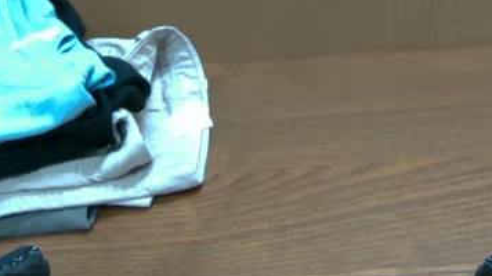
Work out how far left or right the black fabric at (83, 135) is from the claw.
14.1 centimeters to the left

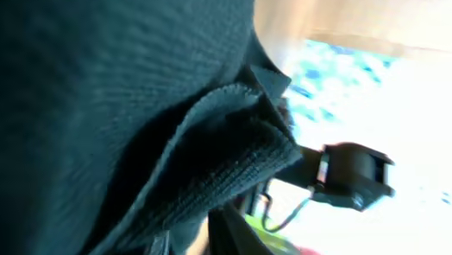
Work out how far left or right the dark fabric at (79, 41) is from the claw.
1.8 centimeters to the left

